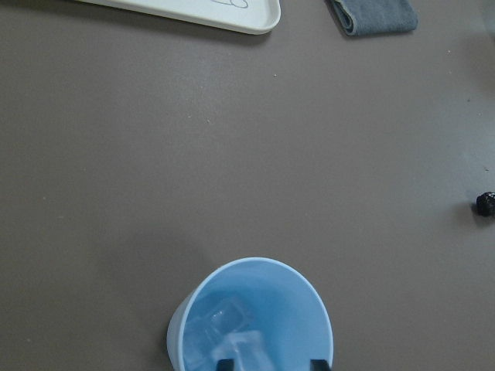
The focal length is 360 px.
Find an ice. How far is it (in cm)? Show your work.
Pixel: (244, 347)
Edge pixels: (213, 350), (266, 350)
Size in the image = 266 − 213 = 53 px
Real size ≈ 3.3 cm
Depth = focal length × real size / size in the image = 360 × 3.3 / 53 = 22.4 cm
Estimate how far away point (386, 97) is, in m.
0.390
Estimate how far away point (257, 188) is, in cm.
28.8
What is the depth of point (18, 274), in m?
0.206
